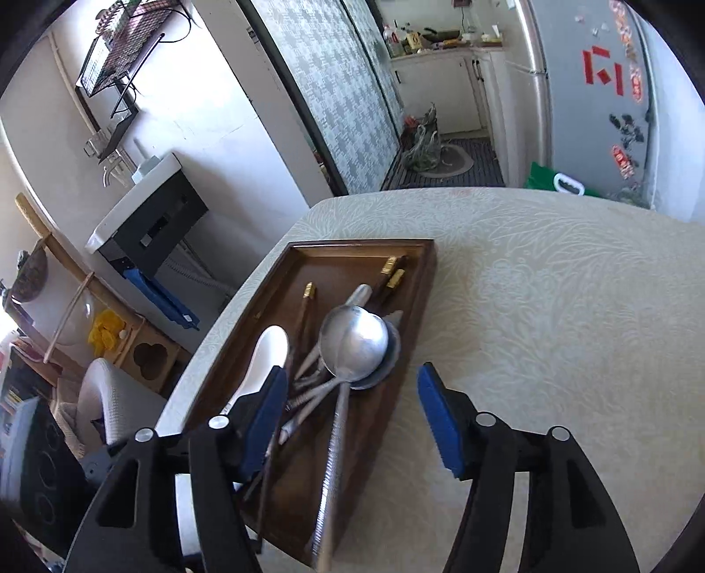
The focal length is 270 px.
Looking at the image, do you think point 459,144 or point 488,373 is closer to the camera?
point 488,373

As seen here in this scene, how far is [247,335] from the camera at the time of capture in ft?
0.899

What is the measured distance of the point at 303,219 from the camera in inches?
16.52

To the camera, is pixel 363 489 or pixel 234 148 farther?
pixel 234 148

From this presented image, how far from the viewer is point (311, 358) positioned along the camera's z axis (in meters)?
0.208

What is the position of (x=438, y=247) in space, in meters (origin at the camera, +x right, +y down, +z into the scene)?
(0.092, -0.053, 0.273)

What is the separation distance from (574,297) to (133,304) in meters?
1.341

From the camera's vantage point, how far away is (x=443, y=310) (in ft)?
0.737

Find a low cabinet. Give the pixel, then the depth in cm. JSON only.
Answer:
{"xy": [150, 221], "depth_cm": 64.2}

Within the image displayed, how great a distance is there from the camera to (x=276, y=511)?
15.2 centimetres

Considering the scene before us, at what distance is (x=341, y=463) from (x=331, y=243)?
0.726 feet

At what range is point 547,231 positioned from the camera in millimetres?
229

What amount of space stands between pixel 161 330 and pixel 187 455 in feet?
4.095

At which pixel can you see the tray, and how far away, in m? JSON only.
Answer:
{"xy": [282, 282], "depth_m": 0.311}

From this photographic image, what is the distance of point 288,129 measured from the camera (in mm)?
599

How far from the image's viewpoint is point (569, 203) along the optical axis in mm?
239

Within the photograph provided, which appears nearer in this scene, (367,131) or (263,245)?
(263,245)

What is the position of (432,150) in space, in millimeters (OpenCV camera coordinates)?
(493, -895, 1420)

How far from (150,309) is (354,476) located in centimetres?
121.1
